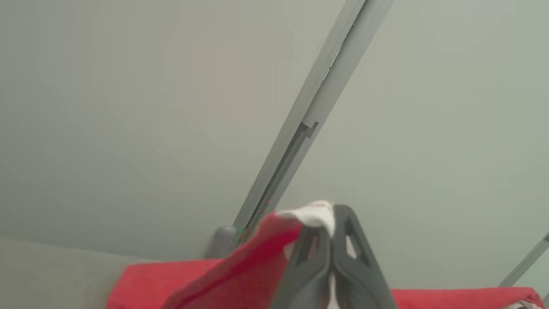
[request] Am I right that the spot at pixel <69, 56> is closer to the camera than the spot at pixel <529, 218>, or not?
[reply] Yes.
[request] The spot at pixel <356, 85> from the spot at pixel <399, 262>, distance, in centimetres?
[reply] Roughly 52.6 cm.
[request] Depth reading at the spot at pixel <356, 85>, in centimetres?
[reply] Roughly 59.3 cm.
